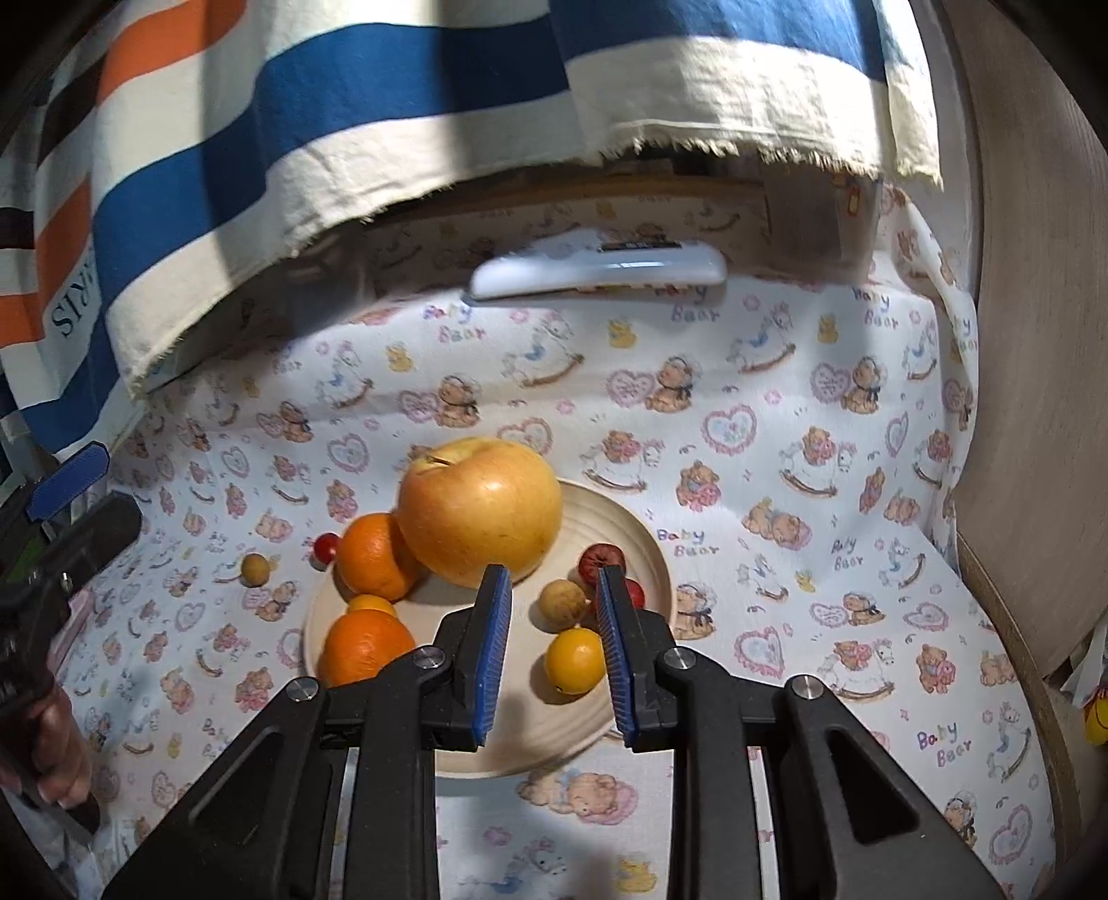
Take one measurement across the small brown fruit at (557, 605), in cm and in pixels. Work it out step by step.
True span ~ 2.3 cm
Edges: (541, 614), (584, 592)
Span in the image = sqrt((584 - 541)**2 + (614 - 592)**2) = 48 px
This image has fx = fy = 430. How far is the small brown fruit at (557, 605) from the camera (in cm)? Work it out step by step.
Distance = focal length * true span / span in the image = 430 * 2.3 / 48 = 20.6 cm
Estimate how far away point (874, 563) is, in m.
0.235
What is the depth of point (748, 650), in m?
0.178
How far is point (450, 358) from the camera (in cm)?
23.5
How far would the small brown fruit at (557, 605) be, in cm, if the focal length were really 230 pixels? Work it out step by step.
Distance = focal length * true span / span in the image = 230 * 2.3 / 48 = 11.0 cm
